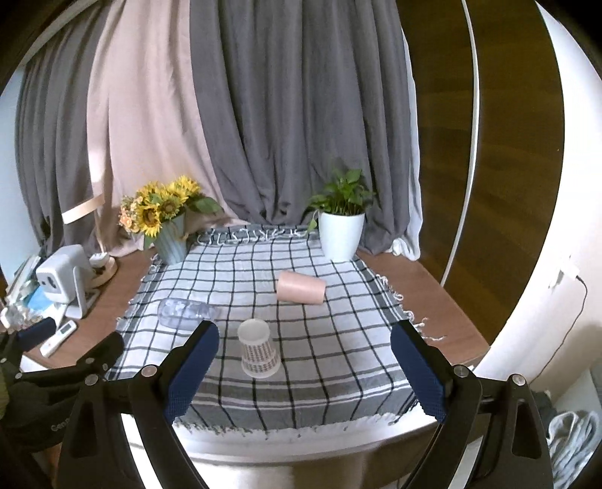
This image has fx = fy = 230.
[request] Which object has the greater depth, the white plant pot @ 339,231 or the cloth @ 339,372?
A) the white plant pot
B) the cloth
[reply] A
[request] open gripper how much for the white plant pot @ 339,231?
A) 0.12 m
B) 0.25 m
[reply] A
